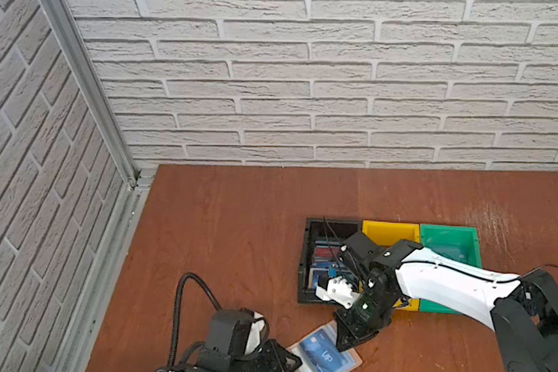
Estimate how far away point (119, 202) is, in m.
1.228
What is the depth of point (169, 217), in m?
1.151
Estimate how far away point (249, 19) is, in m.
0.970
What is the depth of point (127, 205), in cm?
122.1
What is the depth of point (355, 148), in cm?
123.0
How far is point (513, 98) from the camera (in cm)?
112.6
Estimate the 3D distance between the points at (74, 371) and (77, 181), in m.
0.388
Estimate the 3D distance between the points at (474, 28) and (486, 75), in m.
0.125
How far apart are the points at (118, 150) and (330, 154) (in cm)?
51.4
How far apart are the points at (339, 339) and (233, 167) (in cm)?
57.7
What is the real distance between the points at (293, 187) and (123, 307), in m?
0.474
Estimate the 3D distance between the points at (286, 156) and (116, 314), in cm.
54.2
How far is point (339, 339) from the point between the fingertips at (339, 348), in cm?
2.8
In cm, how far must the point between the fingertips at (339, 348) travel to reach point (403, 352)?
12.8
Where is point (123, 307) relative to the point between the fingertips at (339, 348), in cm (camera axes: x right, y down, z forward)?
-44.1, -6.3, 8.2
